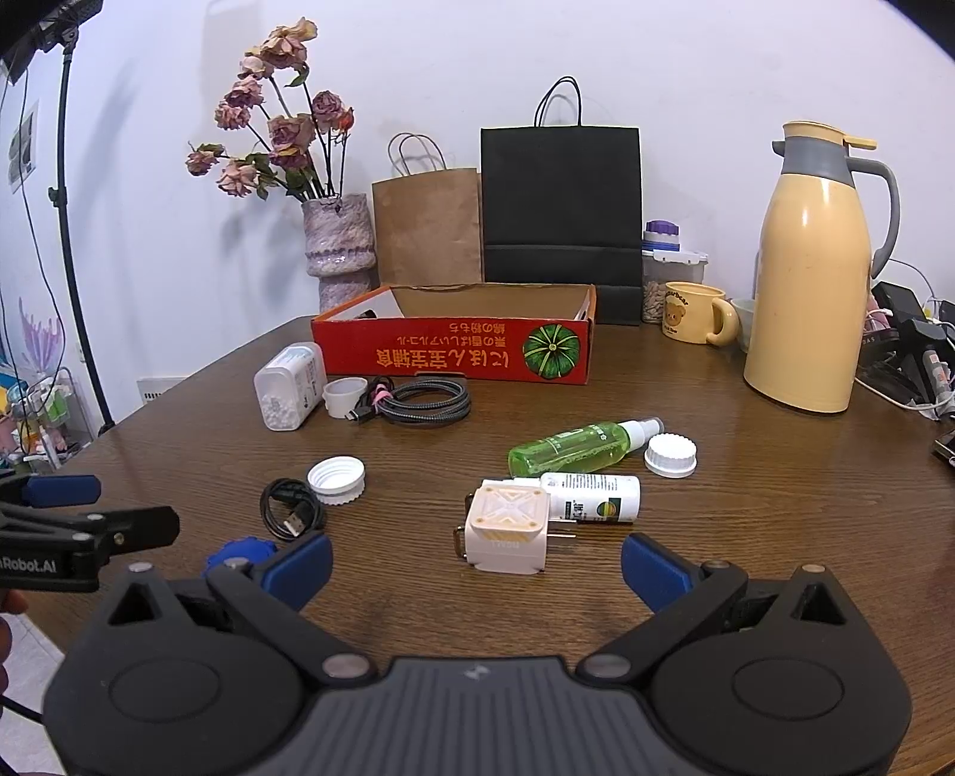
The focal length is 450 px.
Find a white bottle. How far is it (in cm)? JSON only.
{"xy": [590, 498], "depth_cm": 25.2}
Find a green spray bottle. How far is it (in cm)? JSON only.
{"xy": [582, 445], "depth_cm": 29.5}
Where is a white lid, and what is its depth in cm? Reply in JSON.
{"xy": [671, 455], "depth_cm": 30.0}
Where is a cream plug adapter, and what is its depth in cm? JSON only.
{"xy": [508, 527], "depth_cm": 22.0}
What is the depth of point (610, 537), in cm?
25.3
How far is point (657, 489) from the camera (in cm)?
29.2
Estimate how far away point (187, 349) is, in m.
1.043
